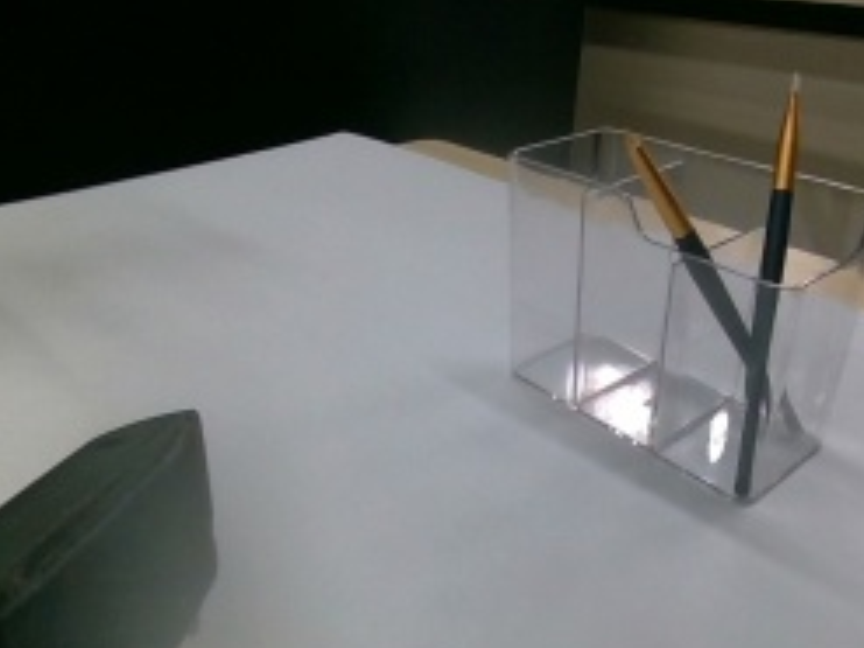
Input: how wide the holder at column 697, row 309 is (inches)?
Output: 5.2 in
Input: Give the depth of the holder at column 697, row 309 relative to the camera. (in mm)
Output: 257 mm
